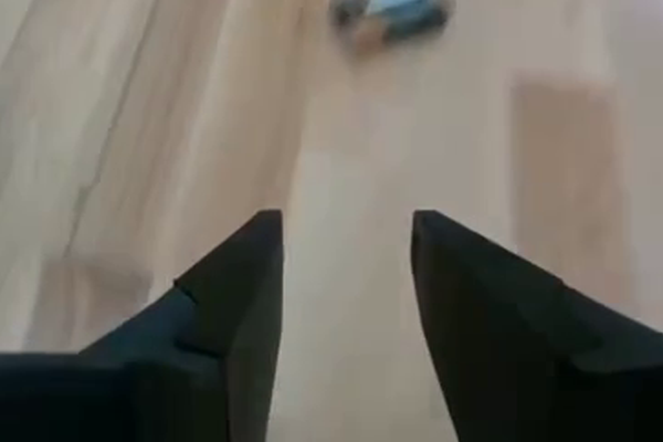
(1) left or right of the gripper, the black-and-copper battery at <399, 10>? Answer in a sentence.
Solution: Relative to the end effector, the black-and-copper battery at <399, 10> falls on the right.
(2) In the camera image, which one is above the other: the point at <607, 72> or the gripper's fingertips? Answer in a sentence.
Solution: In the camera image, the point at <607, 72> is above the gripper's fingertips.
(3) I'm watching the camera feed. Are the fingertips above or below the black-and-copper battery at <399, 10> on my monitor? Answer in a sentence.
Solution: In the photo, the fingertips are below the black-and-copper battery at <399, 10>.
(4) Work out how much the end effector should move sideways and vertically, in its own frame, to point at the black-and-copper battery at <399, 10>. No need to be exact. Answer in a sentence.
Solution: The sideways and vertical offset from the gripper's axis to the black-and-copper battery at <399, 10> is 4 centimeters to the right and 2 centimeters up.
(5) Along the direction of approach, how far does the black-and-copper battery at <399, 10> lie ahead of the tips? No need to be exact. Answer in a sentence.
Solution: The black-and-copper battery at <399, 10> lies ahead of the gripper tips, along the gripper axis, by 17 centimeters.
